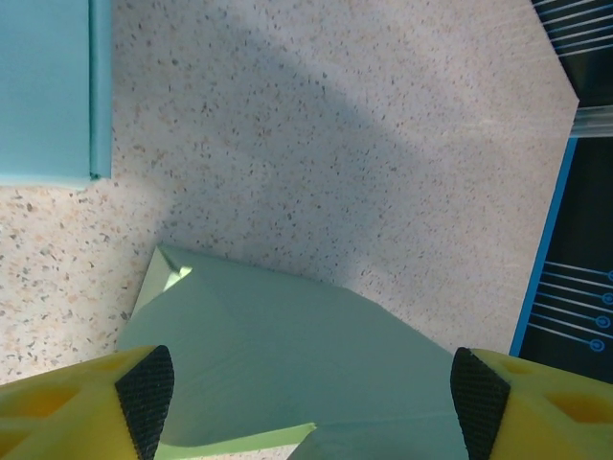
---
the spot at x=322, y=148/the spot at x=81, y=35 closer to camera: spot at x=81, y=35
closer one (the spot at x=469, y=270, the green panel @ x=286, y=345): green panel @ x=286, y=345
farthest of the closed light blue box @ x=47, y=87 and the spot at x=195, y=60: spot at x=195, y=60
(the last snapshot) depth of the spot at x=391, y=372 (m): 0.18
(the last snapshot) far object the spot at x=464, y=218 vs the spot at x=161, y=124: spot at x=464, y=218
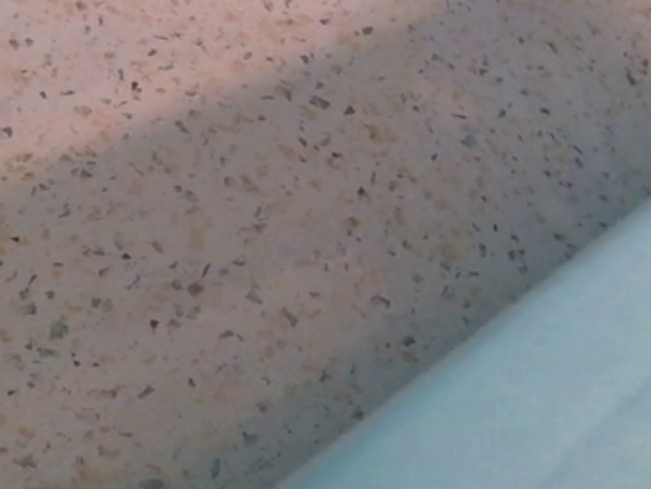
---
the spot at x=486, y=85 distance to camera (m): 0.20
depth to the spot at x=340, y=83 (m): 0.18
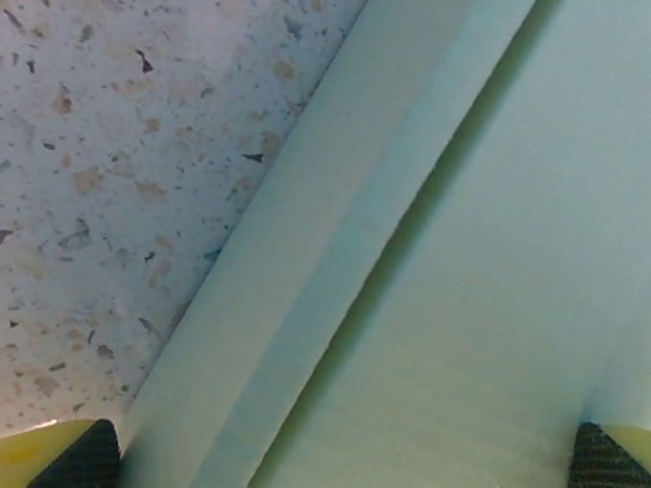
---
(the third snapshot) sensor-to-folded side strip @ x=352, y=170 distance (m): 0.07
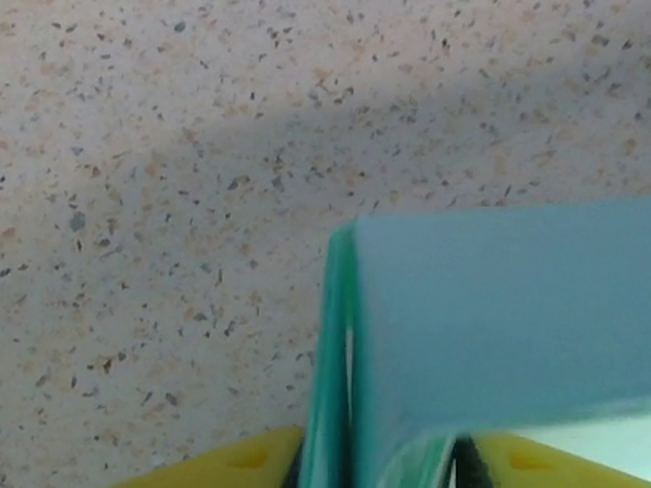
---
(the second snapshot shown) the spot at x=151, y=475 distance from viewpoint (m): 0.13
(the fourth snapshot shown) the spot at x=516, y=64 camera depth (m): 0.17
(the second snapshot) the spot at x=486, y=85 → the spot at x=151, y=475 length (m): 0.13
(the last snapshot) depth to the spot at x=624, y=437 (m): 0.13
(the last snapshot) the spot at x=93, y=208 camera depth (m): 0.17
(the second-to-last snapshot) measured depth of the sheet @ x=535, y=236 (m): 0.08
